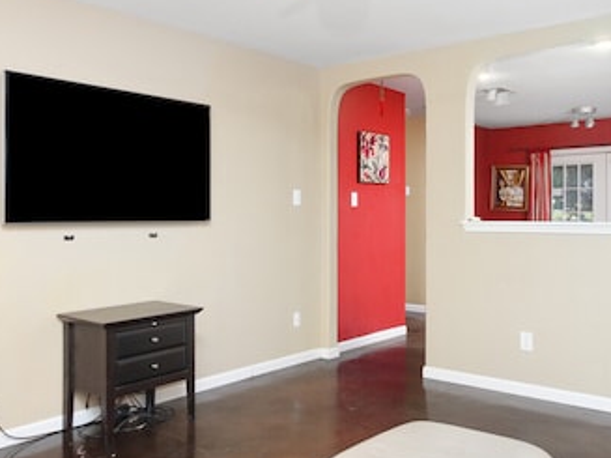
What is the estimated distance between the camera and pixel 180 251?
13.9 ft

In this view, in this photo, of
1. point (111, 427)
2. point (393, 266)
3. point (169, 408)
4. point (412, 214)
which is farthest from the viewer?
point (412, 214)

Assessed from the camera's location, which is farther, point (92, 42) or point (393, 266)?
point (393, 266)

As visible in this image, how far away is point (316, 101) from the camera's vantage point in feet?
17.4

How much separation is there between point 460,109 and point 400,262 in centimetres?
226

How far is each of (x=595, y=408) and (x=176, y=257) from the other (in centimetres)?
284

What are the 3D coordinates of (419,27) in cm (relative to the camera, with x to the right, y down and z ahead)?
(75, -132, 409)

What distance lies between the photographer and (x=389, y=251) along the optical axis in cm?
624

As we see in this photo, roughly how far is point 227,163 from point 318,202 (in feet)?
3.51

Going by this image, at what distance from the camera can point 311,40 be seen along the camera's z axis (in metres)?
4.42

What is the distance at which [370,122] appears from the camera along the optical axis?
5.92m

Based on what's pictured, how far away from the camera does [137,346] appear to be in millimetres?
3413

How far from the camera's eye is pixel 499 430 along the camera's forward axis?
138 inches

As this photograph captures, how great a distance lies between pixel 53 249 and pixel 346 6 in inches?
86.8

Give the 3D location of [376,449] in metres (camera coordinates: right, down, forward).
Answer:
(0.24, 0.75, 2.14)

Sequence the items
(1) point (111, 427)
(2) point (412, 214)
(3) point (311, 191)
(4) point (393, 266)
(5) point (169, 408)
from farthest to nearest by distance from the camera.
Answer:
(2) point (412, 214), (4) point (393, 266), (3) point (311, 191), (5) point (169, 408), (1) point (111, 427)

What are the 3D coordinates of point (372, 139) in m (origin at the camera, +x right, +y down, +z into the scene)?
(0.64, -0.85, 5.91)

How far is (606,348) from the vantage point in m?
3.90

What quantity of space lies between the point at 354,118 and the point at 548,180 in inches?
158

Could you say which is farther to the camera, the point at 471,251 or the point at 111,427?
the point at 471,251

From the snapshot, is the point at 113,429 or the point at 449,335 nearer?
the point at 113,429

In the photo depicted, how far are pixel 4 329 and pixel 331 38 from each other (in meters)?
2.77

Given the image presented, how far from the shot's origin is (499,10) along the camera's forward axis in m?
3.74
